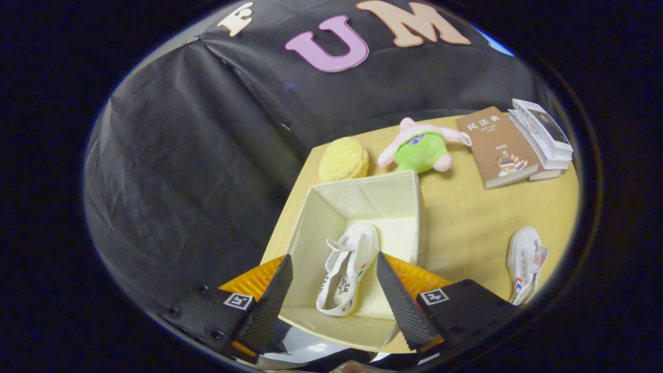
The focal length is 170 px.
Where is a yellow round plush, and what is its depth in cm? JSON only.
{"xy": [343, 159], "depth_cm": 46.4}
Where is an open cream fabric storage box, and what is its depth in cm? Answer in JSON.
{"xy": [362, 199], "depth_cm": 30.9}
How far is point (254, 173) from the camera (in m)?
0.725
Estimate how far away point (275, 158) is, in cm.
82.0
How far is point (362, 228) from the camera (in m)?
0.345
